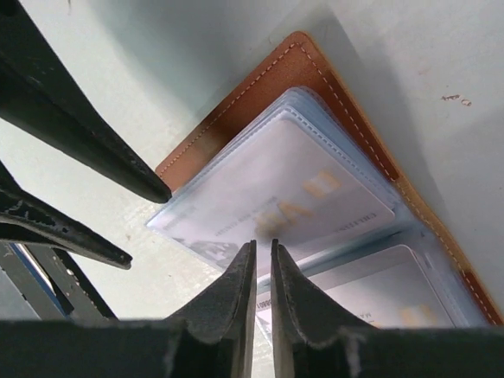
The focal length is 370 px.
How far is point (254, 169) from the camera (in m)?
0.127
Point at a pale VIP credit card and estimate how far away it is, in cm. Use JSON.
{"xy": [277, 190], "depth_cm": 12.9}
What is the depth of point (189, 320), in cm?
7.5
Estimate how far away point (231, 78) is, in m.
0.147
